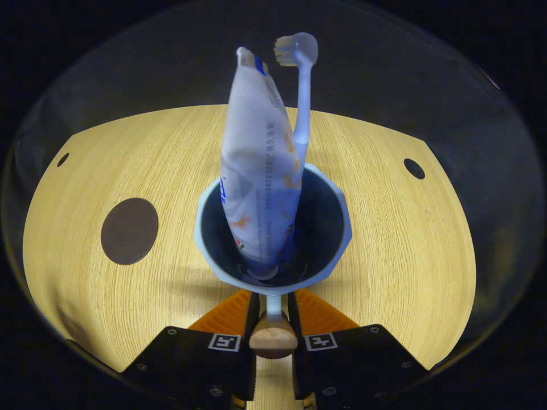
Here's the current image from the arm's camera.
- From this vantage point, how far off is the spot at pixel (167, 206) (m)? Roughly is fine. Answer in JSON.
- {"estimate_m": 0.23}
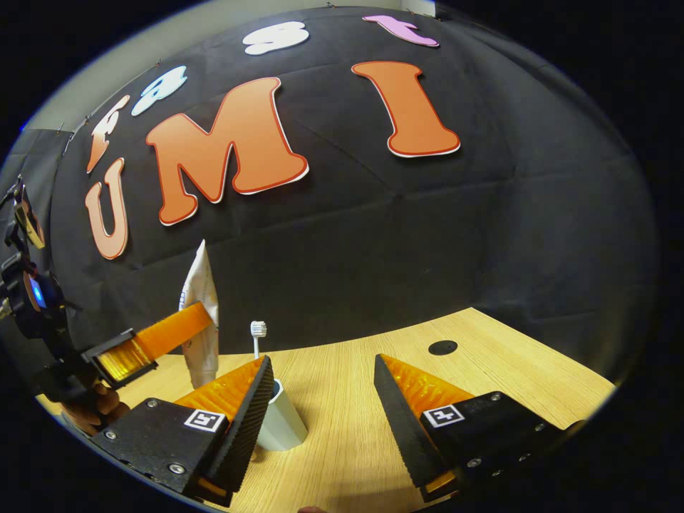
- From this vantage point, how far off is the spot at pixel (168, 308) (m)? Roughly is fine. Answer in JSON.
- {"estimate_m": 0.50}
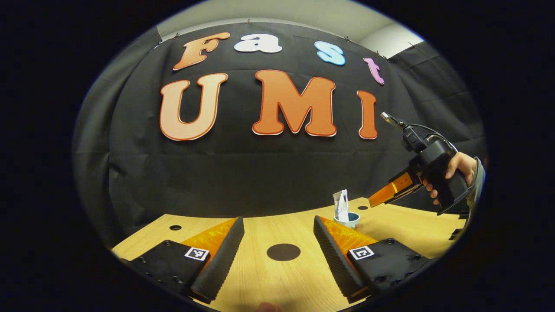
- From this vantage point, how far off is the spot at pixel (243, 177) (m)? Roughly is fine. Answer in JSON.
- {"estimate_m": 0.52}
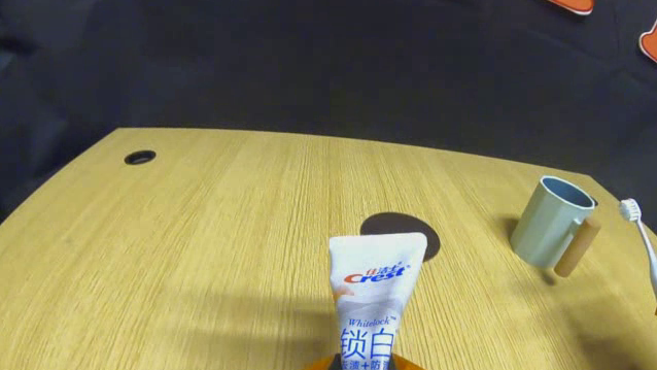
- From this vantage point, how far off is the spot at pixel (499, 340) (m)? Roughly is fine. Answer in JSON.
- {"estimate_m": 0.22}
